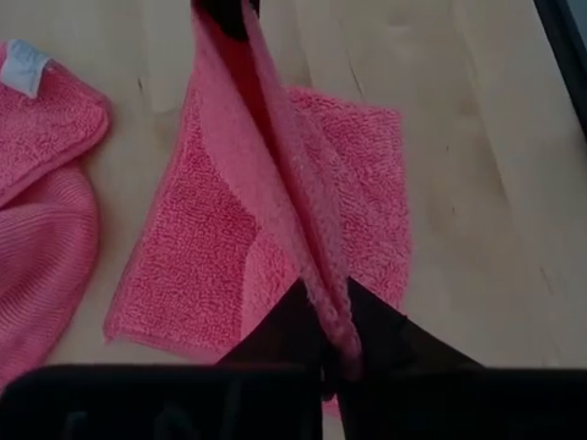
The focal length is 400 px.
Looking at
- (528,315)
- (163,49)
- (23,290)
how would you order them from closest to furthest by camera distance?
(23,290)
(528,315)
(163,49)

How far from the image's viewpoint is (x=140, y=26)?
0.230 m

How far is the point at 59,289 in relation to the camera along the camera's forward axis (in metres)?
0.182

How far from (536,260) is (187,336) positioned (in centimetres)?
18.0

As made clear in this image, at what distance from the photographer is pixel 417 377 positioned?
0.052 meters

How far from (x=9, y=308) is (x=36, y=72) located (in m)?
0.117

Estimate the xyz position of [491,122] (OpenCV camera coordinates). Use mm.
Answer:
(112, -55, 224)

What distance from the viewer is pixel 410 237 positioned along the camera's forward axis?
0.199 metres

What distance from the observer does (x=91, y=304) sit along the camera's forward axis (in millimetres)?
190

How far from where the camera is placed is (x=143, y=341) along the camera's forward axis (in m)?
0.183

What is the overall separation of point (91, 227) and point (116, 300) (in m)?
0.036

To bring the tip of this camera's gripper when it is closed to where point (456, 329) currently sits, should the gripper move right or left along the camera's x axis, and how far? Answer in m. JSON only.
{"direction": "right", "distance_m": 0.070}

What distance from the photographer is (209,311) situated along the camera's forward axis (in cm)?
18.6

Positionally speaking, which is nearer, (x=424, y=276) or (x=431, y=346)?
(x=431, y=346)

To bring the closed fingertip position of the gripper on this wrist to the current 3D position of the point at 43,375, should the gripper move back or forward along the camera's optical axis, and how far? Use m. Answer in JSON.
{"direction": "back", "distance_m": 0.076}

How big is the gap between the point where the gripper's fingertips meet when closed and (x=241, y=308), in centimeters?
8.9

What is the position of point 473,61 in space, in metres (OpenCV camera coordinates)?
(0.106, -0.094, 0.233)

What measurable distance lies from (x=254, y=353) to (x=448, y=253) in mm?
166

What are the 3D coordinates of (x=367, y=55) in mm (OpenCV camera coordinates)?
(43, -96, 231)

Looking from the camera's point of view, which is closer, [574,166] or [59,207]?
[59,207]

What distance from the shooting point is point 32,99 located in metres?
0.205

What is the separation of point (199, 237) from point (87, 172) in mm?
71

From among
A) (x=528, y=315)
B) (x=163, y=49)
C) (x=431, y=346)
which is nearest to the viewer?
(x=431, y=346)

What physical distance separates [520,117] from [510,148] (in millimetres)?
21

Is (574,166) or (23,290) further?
(574,166)

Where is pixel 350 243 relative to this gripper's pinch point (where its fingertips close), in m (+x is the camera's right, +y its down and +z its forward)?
(0.016, -0.009, 0.071)

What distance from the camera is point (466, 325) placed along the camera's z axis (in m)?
0.195
